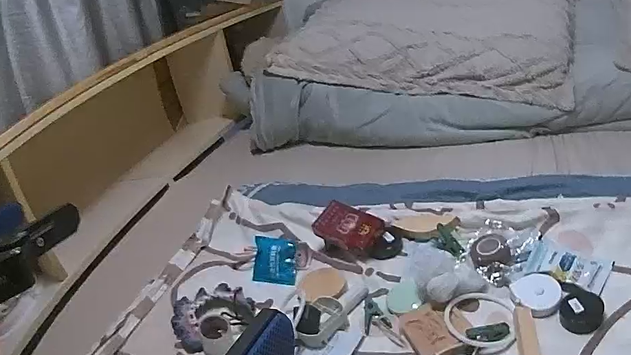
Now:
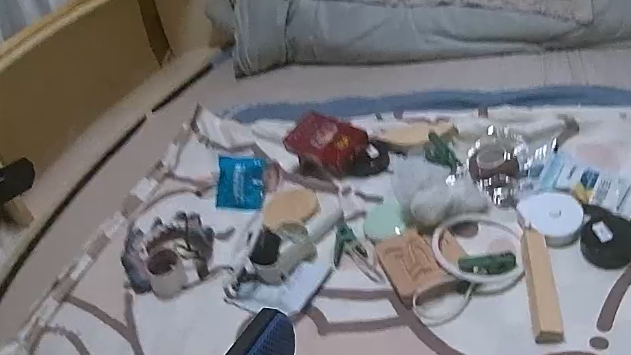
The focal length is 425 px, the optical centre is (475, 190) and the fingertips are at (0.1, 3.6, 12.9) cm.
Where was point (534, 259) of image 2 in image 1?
[523, 327]
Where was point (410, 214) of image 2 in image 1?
[425, 294]
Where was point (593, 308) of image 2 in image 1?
out of view
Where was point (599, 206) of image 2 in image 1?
[574, 284]
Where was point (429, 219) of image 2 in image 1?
[442, 298]
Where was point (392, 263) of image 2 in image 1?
[413, 333]
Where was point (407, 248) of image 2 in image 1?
[425, 321]
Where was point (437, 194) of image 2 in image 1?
[447, 278]
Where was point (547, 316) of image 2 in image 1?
out of view
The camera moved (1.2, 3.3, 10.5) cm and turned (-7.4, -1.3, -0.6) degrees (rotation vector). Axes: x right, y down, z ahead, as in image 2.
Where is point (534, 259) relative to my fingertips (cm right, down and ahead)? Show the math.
Match in image 1: (523, 327)
Lens distortion: too large to triangulate
Estimated depth ≈ 32.6 cm
Right of the camera = (x − centre x) × depth / focal length = (534 − 475) × 32.6 / 425 = 4.5 cm
Down from the camera = (y − centre y) × depth / focal length = (259 − 190) × 32.6 / 425 = 5.3 cm
Offset = (right, down, depth) − fingertips = (4.5, 5.3, 32.6) − (0.1, 3.6, 12.9) = (4.4, 1.7, 19.7) cm
Would closing now pinch that exact spot? no
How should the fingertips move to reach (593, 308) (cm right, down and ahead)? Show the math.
Match in image 1: out of view, so can't triangulate
Estimated depth ≈ 29.8 cm
Right of the camera ≈ 8.7 cm
Down from the camera ≈ 8.8 cm
Offset = (right, down, depth) − fingertips = (8.7, 8.8, 29.8) − (0.1, 3.6, 12.9) = (8.6, 5.2, 16.9) cm
Would closing now pinch that exact spot? no
